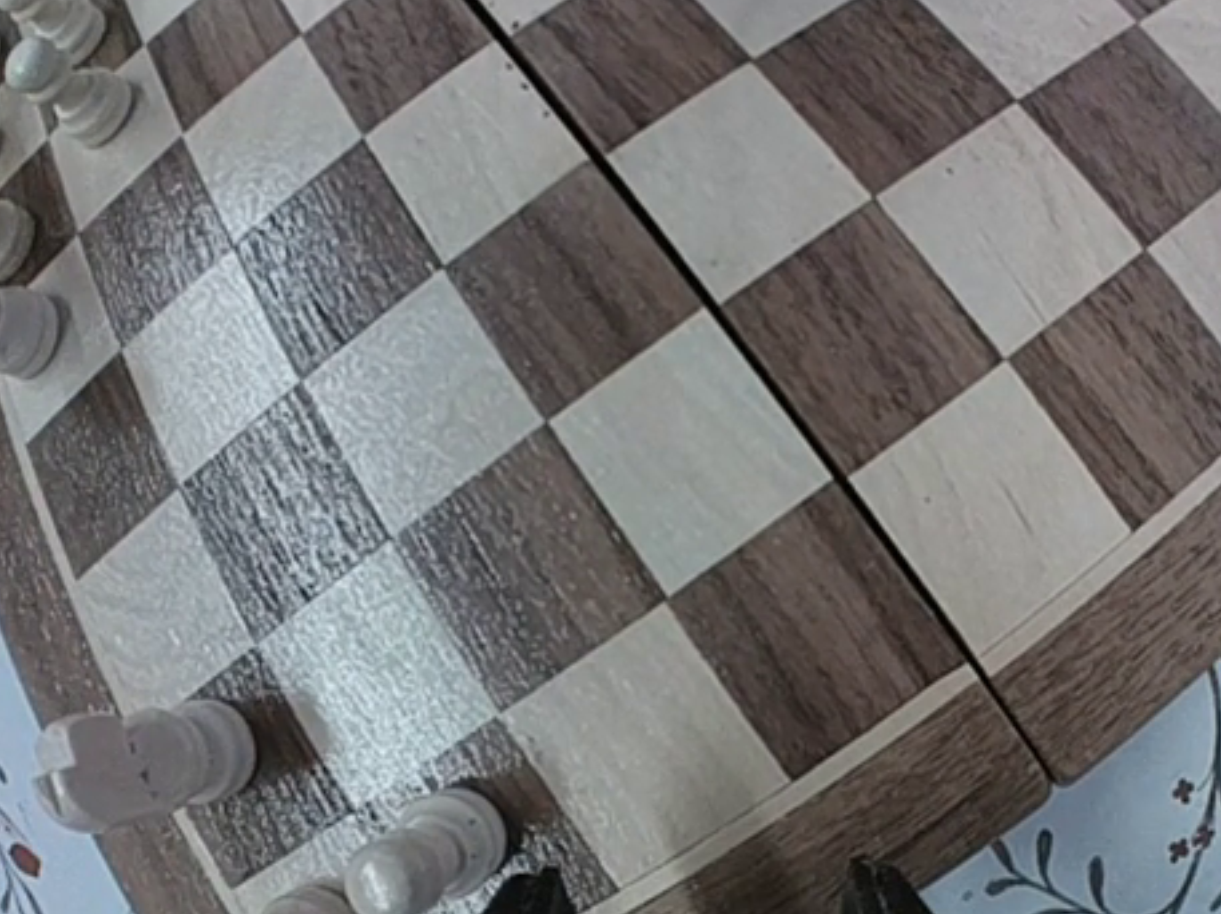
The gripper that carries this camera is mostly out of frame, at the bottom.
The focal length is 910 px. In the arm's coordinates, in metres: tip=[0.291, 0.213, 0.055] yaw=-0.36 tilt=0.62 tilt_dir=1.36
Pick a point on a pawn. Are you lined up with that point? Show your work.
Pawn: at (92, 100)
Going straight down, the gripper lands at: (719, 852)
Error right in the picture ≈ -0.118 m
Error up in the picture ≈ 0.129 m
Picture right, in the arm's axes = (cos(yaw), sin(yaw)) = (cos(-0.36), sin(-0.36)) = (0.936, -0.352)
Picture up, in the arm's axes = (-sin(yaw), cos(yaw)) = (0.352, 0.936)
Move = error right × picture right + error up × picture up = -0.118 × (0.936, -0.352) + 0.129 × (0.352, 0.936) = (-0.065, 0.162) m
New position = tip + move = (0.291, 0.213) + (-0.065, 0.162) = (0.226, 0.375) m
Distance to move = √((-0.065)² + 0.162²) = 0.175 m
Lined up (within 0.02 m)? 0.175 ≥ 0.02, so no
